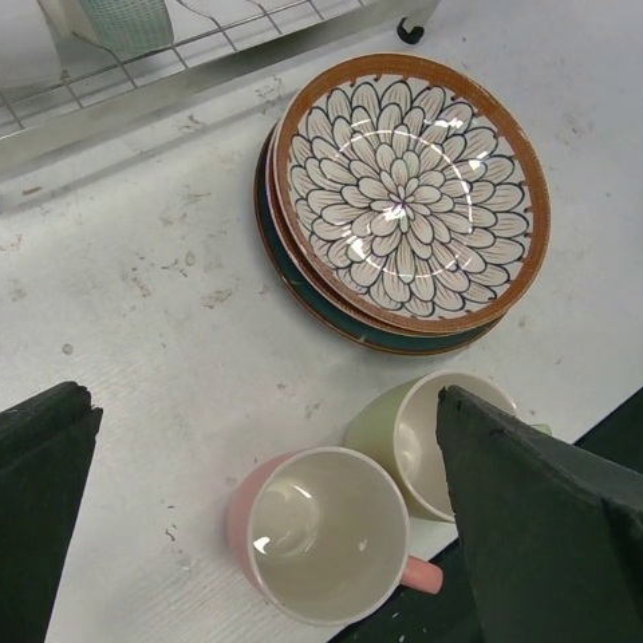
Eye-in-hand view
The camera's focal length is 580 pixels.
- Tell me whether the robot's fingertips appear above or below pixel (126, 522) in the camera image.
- above
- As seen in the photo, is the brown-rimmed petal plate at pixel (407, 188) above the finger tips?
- yes
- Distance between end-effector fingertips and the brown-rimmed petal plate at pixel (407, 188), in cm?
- around 31.3 cm
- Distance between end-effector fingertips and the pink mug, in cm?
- around 22.6 cm
